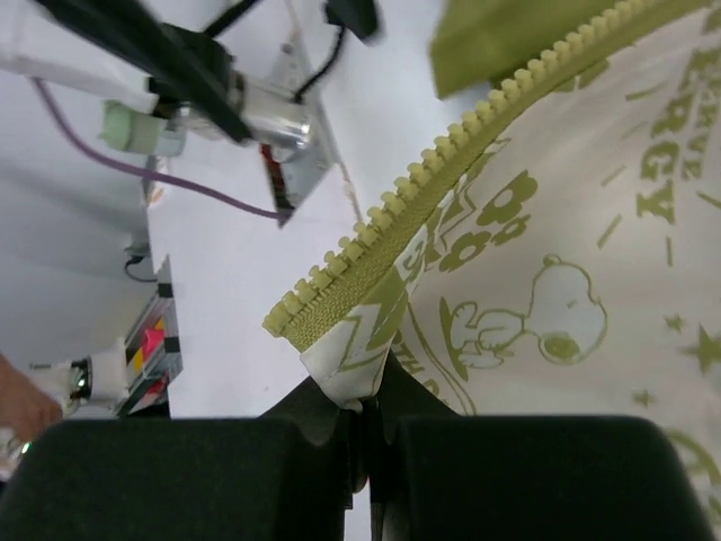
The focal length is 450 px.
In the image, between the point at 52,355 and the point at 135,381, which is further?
the point at 52,355

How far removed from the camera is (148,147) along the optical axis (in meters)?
0.79

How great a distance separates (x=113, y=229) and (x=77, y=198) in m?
0.14

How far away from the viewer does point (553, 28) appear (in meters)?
0.26

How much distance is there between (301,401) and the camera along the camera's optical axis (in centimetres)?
8.7

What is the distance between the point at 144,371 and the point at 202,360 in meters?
0.24

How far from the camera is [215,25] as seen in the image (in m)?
0.43

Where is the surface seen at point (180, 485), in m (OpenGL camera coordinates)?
(-0.013, -0.015, -0.031)

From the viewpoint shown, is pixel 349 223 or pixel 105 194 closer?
pixel 349 223

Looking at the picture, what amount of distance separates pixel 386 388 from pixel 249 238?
53.1 centimetres

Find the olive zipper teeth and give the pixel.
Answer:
(421,176)

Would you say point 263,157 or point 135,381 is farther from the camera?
point 135,381

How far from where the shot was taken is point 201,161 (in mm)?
749

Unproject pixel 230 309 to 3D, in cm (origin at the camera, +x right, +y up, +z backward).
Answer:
(-19.6, -4.7, -62.7)

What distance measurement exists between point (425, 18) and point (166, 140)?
1.958 feet

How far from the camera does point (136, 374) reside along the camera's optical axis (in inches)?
36.46

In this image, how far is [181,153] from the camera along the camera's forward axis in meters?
0.83

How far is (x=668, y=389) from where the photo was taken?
0.16 metres
